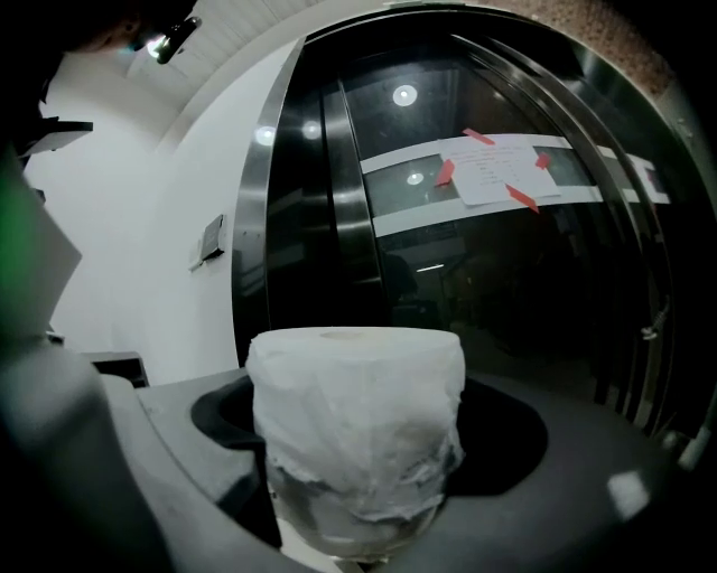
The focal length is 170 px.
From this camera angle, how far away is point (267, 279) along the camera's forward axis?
187 millimetres

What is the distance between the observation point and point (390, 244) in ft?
1.231

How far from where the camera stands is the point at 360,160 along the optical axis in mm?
421

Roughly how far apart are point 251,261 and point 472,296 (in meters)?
0.392

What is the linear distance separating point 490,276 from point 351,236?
322 millimetres

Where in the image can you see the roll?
[357,432]

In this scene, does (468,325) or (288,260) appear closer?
(288,260)

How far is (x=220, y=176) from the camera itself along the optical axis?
364 mm

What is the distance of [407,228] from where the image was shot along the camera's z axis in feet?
1.207

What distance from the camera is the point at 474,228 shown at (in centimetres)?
32.0

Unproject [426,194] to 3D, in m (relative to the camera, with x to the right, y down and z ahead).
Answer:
(0.160, -0.219, 0.361)

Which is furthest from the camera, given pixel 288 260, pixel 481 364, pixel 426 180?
pixel 426 180

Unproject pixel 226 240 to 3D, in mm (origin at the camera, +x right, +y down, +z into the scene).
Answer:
(-280, -97, 298)

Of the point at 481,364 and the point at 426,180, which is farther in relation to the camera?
the point at 426,180

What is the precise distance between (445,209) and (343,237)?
248 mm

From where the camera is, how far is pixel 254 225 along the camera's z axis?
0.664ft

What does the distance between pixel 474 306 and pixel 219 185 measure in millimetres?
712

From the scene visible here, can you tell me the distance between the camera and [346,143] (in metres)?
0.436
